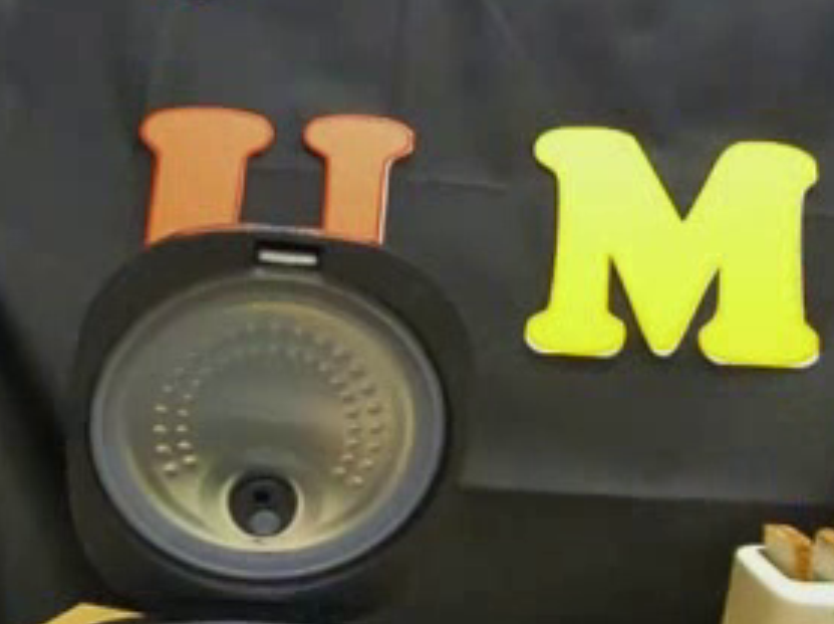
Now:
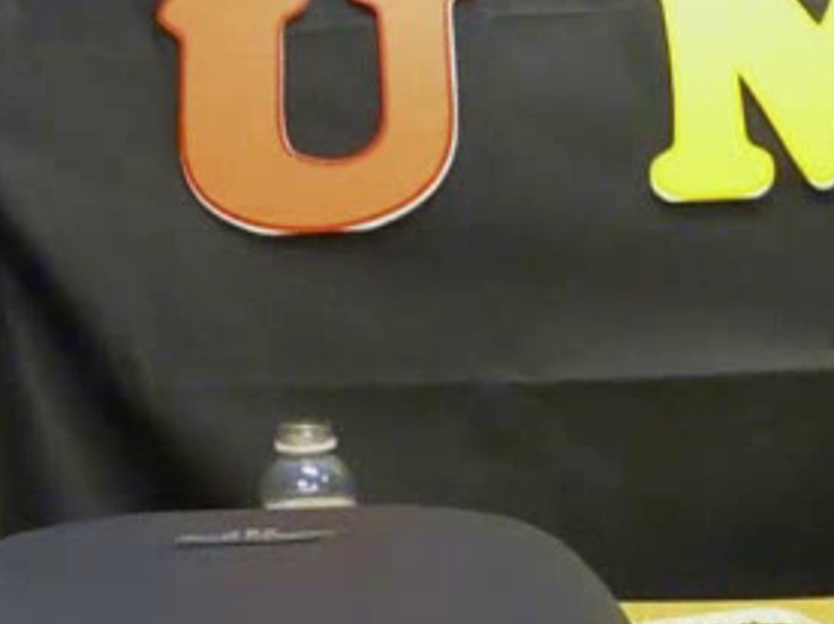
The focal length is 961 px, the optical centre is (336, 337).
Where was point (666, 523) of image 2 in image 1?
[495, 601]
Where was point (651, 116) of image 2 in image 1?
[533, 282]
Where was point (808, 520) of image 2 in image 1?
[614, 609]
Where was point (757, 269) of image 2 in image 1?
[597, 413]
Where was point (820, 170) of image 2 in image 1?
[661, 340]
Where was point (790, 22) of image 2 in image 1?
[660, 216]
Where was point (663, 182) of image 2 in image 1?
[535, 337]
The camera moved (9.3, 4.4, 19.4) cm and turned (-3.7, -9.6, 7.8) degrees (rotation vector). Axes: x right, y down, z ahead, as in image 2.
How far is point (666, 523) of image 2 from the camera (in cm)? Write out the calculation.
In image 1: (495, 601)
Lens distortion: too large to triangulate
Estimated depth ≈ 81.5 cm
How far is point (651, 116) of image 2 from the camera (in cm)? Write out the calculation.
In image 1: (533, 282)
Lens distortion: too large to triangulate
Estimated depth ≈ 82.6 cm
